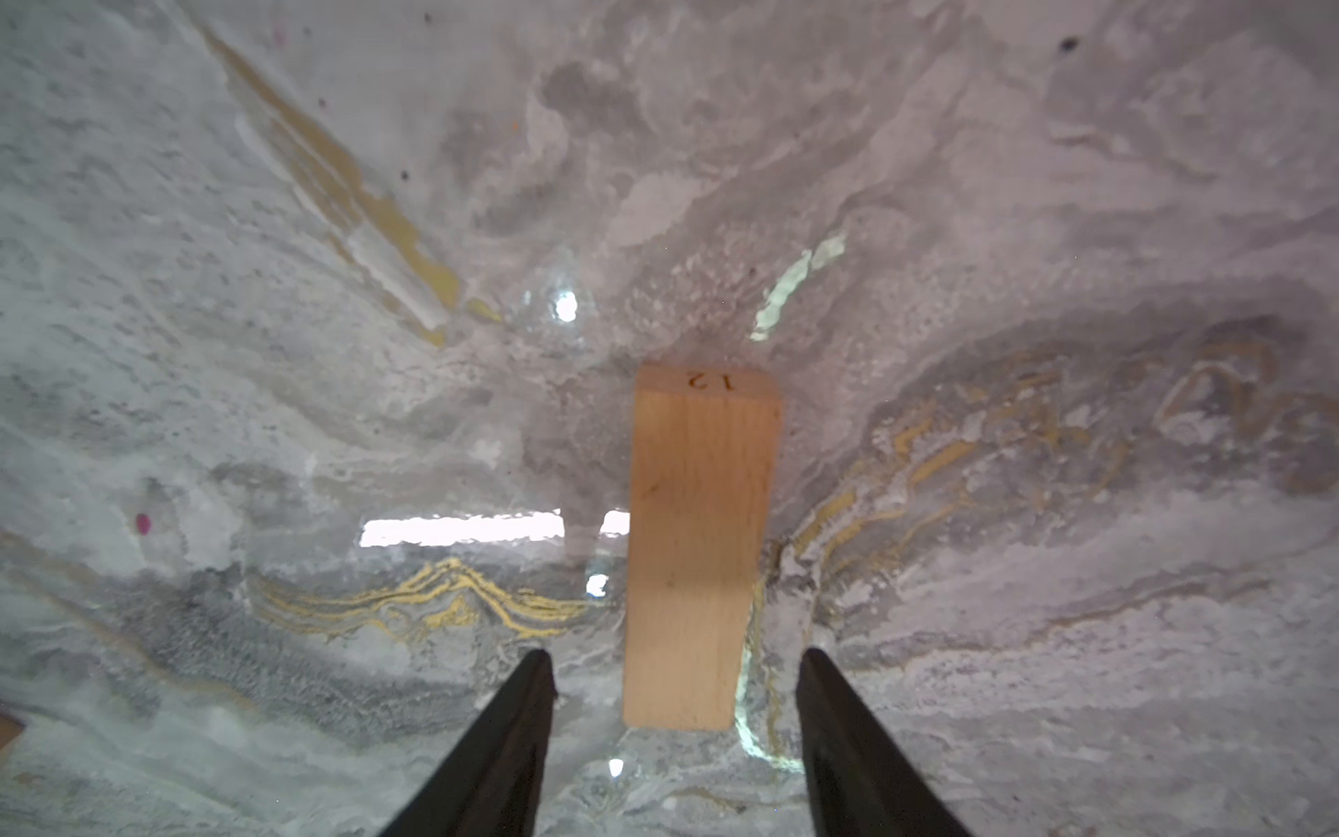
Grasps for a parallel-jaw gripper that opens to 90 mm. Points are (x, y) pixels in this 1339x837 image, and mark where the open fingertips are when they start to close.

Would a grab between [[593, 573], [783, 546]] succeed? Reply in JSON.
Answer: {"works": true}

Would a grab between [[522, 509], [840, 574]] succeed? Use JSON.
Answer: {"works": true}

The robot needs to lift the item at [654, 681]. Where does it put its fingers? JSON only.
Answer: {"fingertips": [[577, 541], [797, 555]]}

